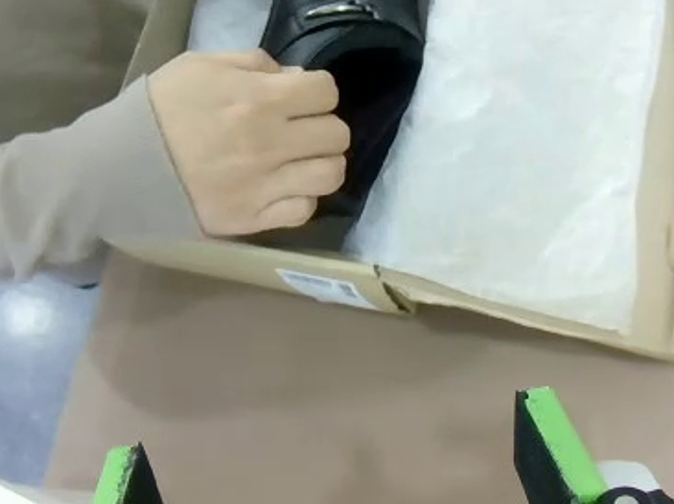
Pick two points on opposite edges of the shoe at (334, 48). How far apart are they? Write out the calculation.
Actual span ≈ 9.5 cm
Opposite edges: (261, 43), (421, 56)
Span in pixels = sqrt((421 - 261)^2 + (56 - 43)^2) = 161 px
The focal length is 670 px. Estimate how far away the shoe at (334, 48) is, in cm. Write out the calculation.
Depth = focal length * actual span / span in pixels = 670 * 9.5 / 161 = 39.5 cm
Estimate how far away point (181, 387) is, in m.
0.498
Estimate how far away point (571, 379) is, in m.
0.402
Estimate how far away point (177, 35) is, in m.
0.507
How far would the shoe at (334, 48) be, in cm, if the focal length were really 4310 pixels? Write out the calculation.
Depth = focal length * actual span / span in pixels = 4310 * 9.5 / 161 = 254.3 cm
